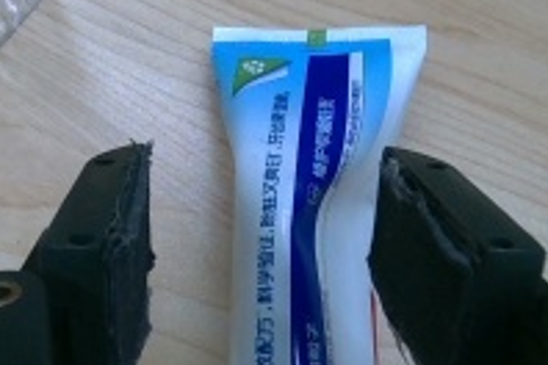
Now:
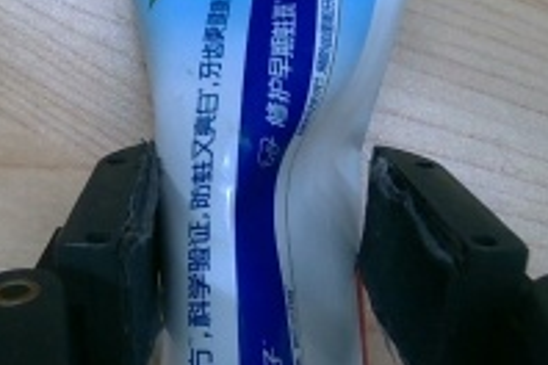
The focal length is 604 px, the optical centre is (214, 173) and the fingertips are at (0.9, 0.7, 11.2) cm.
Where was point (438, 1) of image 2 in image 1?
[435, 107]
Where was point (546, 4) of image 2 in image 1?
[516, 114]
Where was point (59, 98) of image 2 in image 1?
[156, 158]
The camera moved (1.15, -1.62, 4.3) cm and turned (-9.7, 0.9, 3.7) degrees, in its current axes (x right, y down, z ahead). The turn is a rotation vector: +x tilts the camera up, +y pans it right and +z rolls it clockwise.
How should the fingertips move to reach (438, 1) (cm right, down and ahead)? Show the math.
In image 1: (435, 107)
Lens distortion: small, but the parallax is too slight for a reliable depth
Depth ≈ 13.5 cm
Right of the camera = (x - centre x) * depth / focal length = (438 - 214) * 13.5 / 604 = 5.0 cm
Down from the camera = (y - centre y) * depth / focal length = (1 - 173) * 13.5 / 604 = -3.8 cm
From the fingertips = (right, down, depth) - fingertips = (5.0, -3.8, 13.5) - (0.9, 0.7, 11.2) = (4.1, -4.5, 2.3) cm
Between the fingers? no
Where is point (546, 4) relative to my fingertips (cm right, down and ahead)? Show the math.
In image 1: (516, 114)
Lens distortion: small
Without the rotation = (516, 114) rotated by (9.7, -0.9, -3.7) degrees = (506, -11)
Shift in x = 506 - 546 = -40 px
Pixels from centre = 506 - 214 = 292 px
Depth = (focal length * move right - pixels from centre * move ahead) / shift = (604 * 1.15 - 292 * 4.3) / (-40) = (694.6 - 1255.6) / (-40) = -561 / (-40) = 14.0 cm
Right of the camera = (x - centre x) * depth / focal length = (546 - 214) * 14.0 / 604 = 7.7 cm
Down from the camera = (y - centre y) * depth / focal length = (4 - 173) * 14.0 / 604 = -3.9 cm
From the fingertips = (right, down, depth) - fingertips = (7.7, -3.9, 14.0) - (0.9, 0.7, 11.2) = (6.8, -4.6, 2.8) cm
Between the fingers? no
